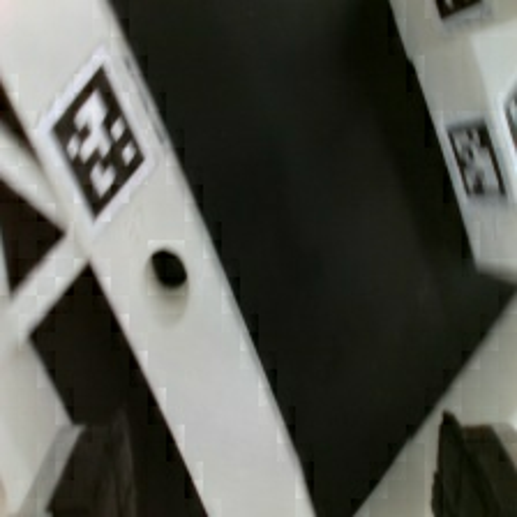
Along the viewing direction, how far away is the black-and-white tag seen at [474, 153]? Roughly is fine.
0.15 m
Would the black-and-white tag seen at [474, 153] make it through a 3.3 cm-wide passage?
yes
